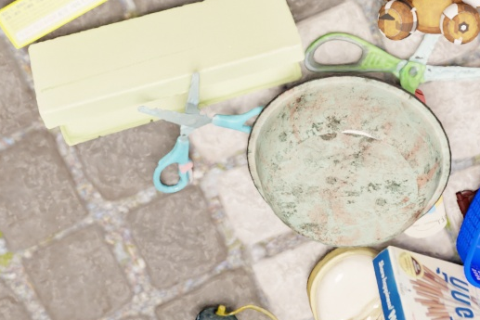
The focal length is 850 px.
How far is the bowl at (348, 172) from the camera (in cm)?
64.2
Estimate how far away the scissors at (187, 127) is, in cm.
62.4
